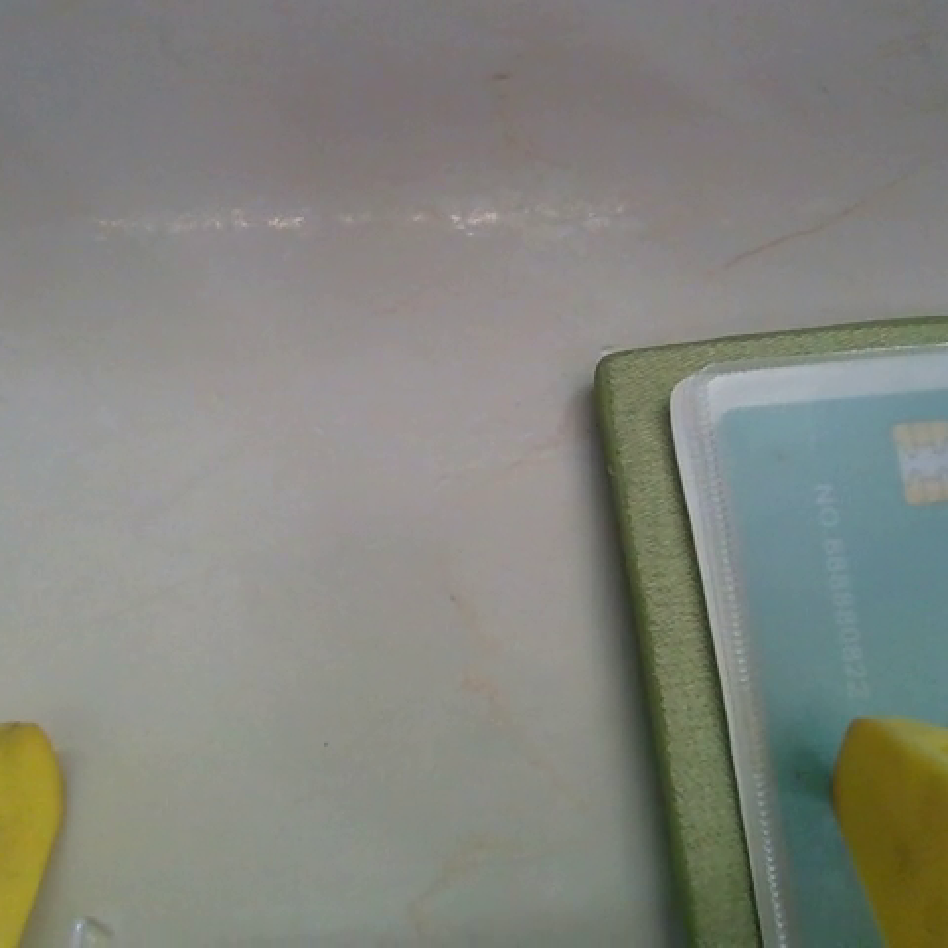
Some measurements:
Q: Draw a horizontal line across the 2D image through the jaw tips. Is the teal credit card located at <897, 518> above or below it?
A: Above
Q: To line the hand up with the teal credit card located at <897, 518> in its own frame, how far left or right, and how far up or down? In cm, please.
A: Right: 6 centimeters, up: 2 centimeters
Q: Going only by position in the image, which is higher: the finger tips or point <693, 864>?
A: The finger tips
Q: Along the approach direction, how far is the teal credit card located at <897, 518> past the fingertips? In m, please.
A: About 0.02 meters
